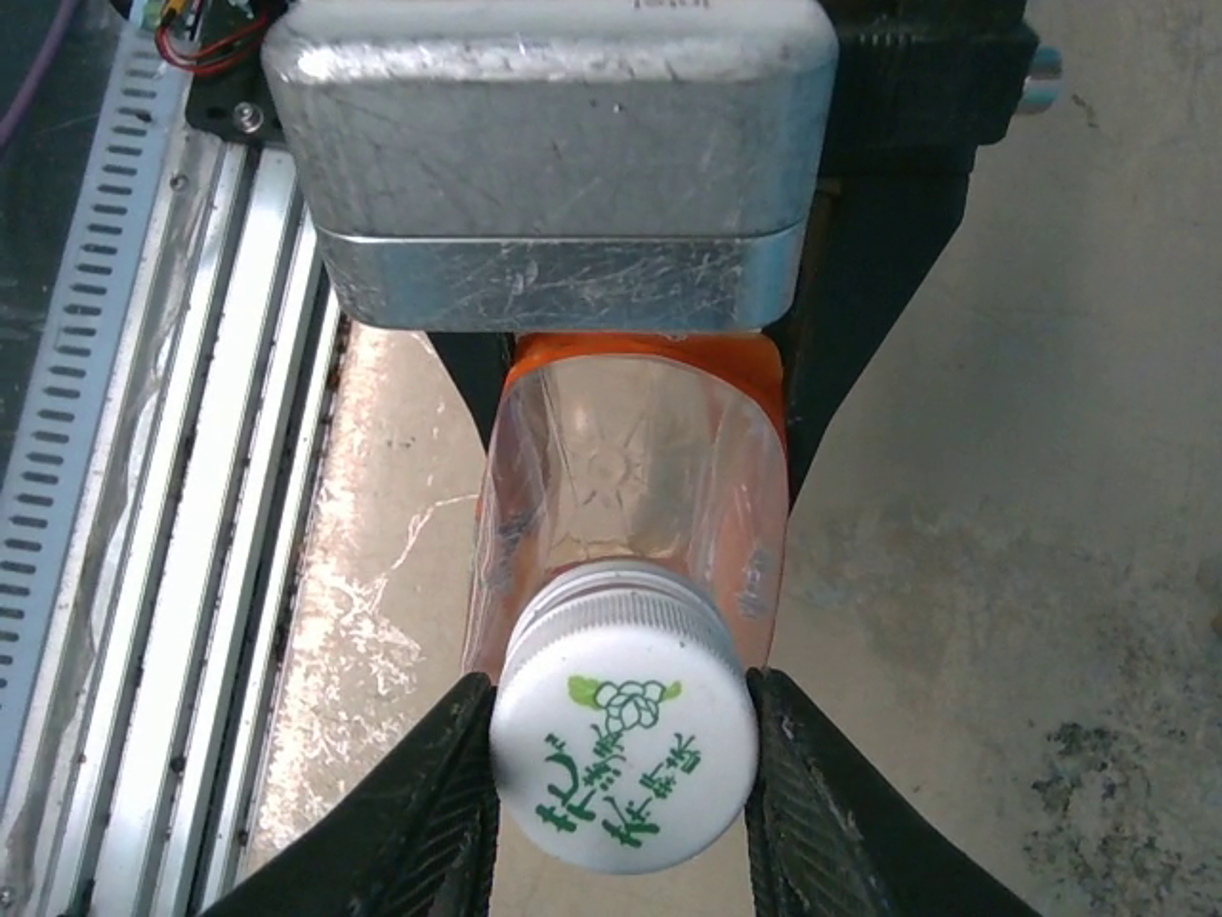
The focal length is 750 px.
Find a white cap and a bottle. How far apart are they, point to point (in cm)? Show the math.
White cap: at (625, 740), depth ≈ 7.9 cm
Bottle: at (634, 501), depth ≈ 13.1 cm
Gap across the image ≈ 2.2 cm
Depth gap = 13.1 - 7.9 = 5.2 cm
Straight-line distance = √(gap across the image² + depth gap²) = √(2.2² + 5.2²) = 5.6 cm
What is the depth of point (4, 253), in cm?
38.3
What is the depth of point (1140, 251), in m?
0.393
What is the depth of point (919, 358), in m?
0.384
